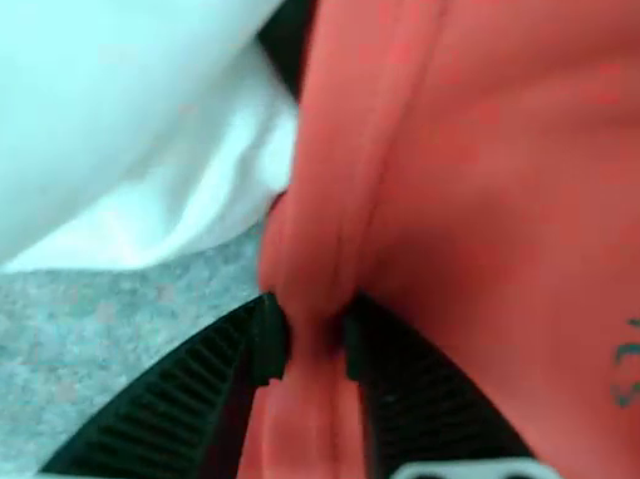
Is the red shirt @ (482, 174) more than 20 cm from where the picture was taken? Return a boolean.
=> False
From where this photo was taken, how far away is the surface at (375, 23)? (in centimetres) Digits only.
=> 8.4
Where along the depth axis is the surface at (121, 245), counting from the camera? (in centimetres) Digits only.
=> 8.7
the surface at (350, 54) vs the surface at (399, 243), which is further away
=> surface at (399, 243)
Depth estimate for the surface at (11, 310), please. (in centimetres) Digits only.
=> 12.2
